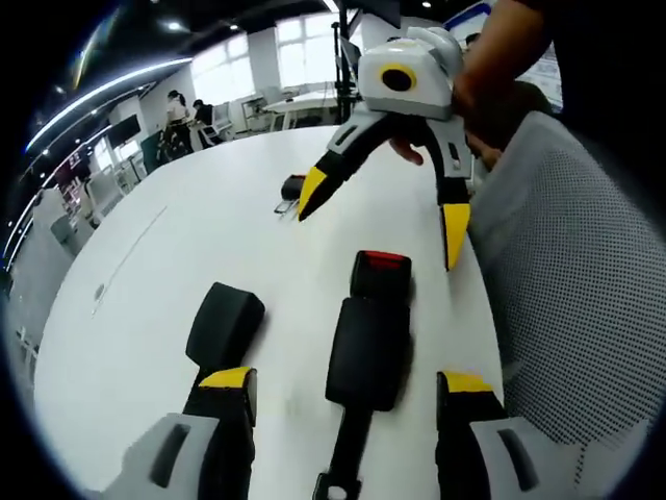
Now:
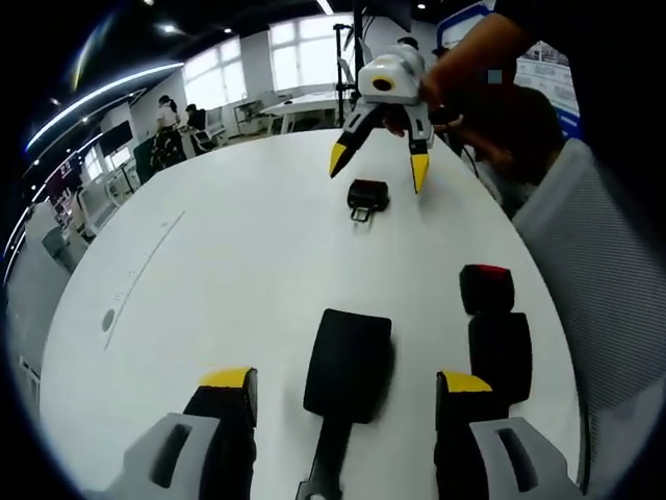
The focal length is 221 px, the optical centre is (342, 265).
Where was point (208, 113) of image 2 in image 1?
[215, 108]
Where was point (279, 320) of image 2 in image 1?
[201, 288]
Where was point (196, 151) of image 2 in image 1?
[203, 145]
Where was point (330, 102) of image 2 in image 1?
[332, 100]
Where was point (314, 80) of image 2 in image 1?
[320, 78]
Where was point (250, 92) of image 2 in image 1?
[258, 88]
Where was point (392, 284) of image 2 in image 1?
[291, 264]
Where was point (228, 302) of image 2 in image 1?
[175, 274]
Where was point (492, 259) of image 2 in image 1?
[412, 246]
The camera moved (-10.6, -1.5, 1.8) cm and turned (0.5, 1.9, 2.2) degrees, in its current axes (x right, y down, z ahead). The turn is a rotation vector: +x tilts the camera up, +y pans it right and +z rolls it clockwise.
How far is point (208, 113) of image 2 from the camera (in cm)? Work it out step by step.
In image 1: (215, 108)
Lens distortion: too large to triangulate
Depth by eye ≈ 285.0 cm
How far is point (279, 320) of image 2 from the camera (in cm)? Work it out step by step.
In image 1: (201, 288)
Lens distortion: too large to triangulate
Depth by eye ≈ 18.3 cm
